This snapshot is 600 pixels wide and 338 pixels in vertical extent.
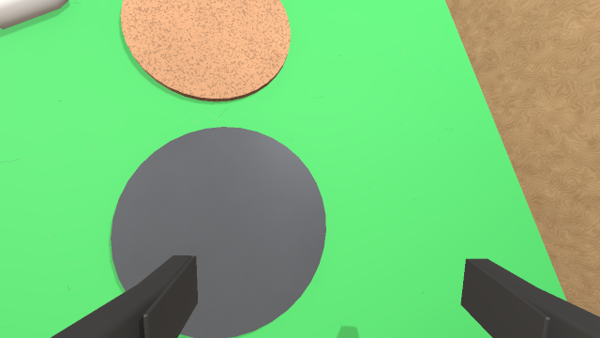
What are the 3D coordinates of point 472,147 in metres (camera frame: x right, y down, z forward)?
(0.120, -0.015, 0.181)

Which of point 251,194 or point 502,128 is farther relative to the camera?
point 502,128

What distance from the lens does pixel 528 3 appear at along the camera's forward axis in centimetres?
40.2

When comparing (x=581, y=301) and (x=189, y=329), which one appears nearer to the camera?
(x=189, y=329)

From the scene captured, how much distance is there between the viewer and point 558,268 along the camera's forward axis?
462 millimetres

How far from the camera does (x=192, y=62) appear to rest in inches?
5.54

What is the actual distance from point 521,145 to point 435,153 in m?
0.42

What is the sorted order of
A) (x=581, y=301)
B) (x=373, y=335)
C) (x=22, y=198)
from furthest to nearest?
1. (x=581, y=301)
2. (x=373, y=335)
3. (x=22, y=198)

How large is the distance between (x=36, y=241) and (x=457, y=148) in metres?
0.24

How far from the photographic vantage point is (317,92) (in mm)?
160

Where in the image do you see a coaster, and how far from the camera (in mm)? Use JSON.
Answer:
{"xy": [225, 222], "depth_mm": 130}

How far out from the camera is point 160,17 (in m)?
0.14

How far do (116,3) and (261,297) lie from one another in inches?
6.81

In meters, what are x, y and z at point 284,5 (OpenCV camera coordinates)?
(-0.010, -0.104, 0.166)

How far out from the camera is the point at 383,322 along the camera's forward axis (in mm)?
144

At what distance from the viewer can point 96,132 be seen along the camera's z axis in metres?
0.13

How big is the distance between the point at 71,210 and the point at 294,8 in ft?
0.54

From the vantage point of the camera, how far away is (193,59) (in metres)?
0.14
